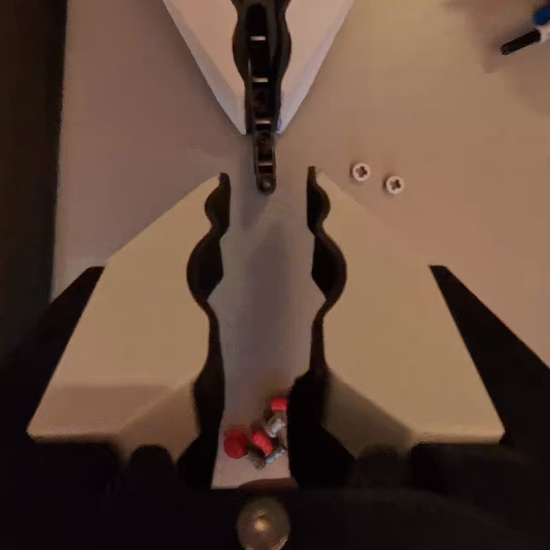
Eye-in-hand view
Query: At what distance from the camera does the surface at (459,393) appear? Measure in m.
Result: 0.072 meters
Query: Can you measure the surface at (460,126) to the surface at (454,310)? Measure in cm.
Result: 12.8 centimeters
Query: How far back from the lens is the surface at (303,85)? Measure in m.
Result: 0.152 meters
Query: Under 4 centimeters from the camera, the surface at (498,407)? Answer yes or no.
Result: no
